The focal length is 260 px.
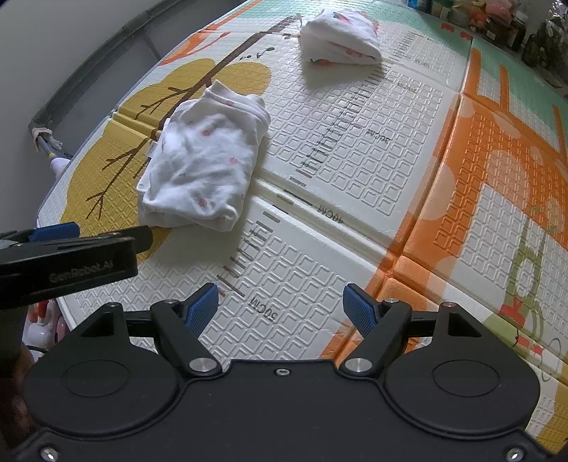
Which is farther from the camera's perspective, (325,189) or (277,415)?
(325,189)

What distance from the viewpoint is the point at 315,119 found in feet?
0.975

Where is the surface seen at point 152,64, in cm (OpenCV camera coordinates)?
(-71.7, -89.3, 112.6)

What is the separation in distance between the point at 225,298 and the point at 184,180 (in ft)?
0.403

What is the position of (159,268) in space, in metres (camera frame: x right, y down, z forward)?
(-0.133, 0.043, 0.261)

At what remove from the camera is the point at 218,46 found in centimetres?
42.5

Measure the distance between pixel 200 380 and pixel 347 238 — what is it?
0.209 metres

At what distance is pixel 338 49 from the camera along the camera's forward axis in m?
0.316

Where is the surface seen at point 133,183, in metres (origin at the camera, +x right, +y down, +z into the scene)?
(-0.203, -0.061, 0.317)

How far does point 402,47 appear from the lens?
35.2 centimetres

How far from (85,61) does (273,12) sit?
0.990 m

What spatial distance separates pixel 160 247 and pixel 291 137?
0.630 feet

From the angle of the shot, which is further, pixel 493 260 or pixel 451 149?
pixel 451 149

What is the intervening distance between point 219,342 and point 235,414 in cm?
20.2

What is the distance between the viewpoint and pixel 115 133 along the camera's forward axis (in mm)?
396

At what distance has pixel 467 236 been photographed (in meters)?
0.224

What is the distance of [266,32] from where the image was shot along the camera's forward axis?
1.344 feet

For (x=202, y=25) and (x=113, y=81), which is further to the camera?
(x=202, y=25)

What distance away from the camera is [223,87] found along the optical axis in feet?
0.864

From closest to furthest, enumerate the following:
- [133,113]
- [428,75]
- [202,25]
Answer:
[428,75] → [133,113] → [202,25]

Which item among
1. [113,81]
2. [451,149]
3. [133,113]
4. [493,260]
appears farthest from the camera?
[113,81]

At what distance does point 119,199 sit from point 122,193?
0.010 m

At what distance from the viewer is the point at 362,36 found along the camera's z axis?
0.294 meters
